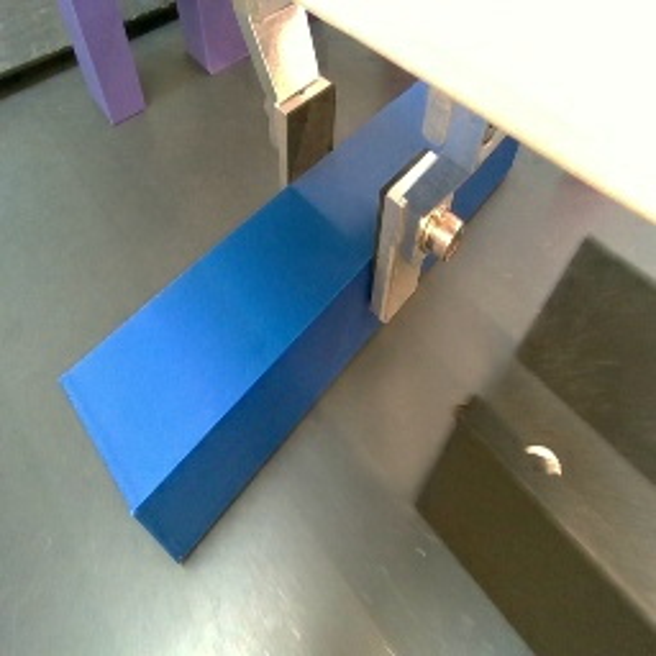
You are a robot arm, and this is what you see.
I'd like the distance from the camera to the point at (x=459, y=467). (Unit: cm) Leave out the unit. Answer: 9.9
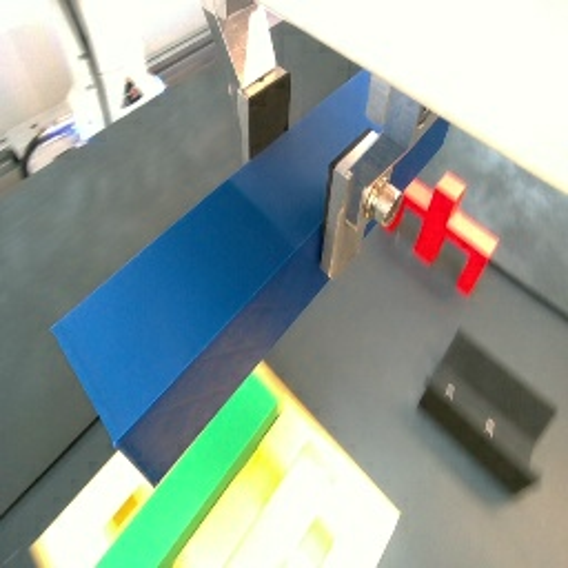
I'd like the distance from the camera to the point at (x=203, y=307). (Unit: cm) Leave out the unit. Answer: 12.1
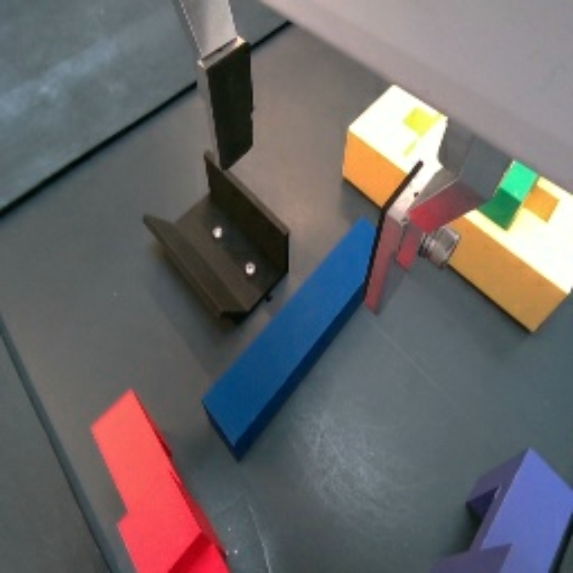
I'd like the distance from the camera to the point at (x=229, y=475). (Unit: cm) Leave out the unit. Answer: 27.5
